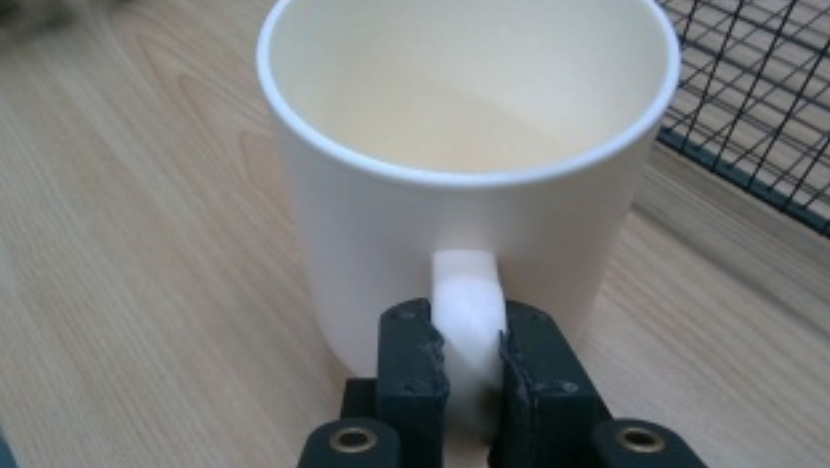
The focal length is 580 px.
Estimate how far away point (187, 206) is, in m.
0.23
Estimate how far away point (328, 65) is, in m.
0.13
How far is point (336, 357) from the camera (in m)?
0.18
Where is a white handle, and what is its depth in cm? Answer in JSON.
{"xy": [466, 296], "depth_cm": 8.6}
